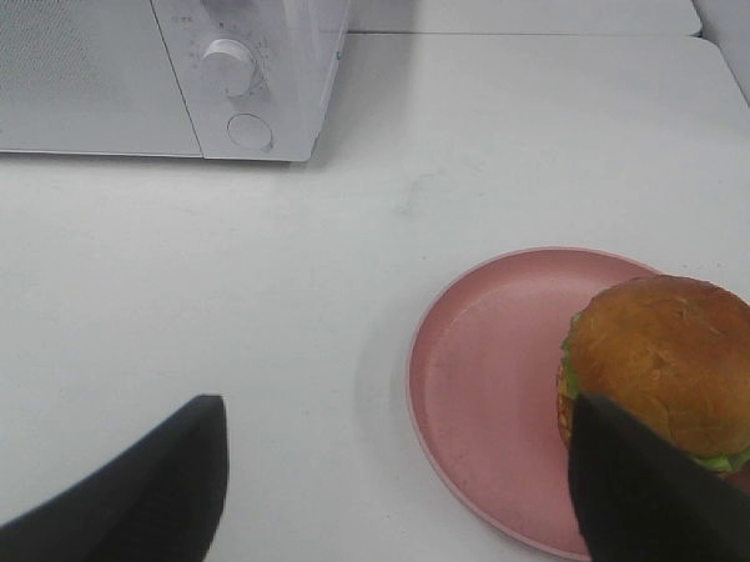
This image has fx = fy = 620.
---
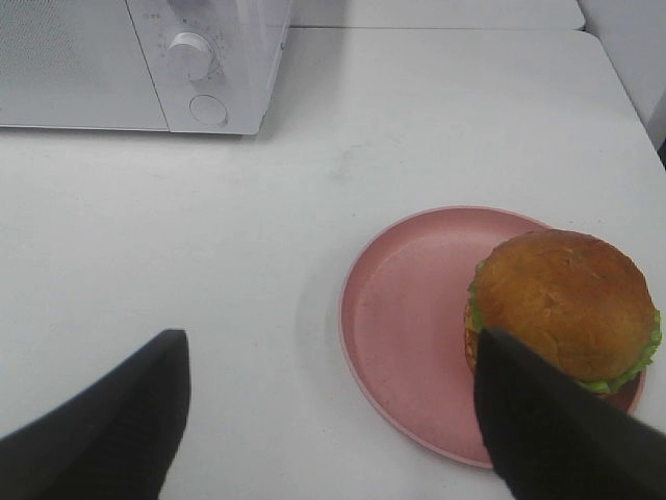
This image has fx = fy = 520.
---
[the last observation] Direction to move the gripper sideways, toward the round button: left.
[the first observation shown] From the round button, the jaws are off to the right as seen in the photo.
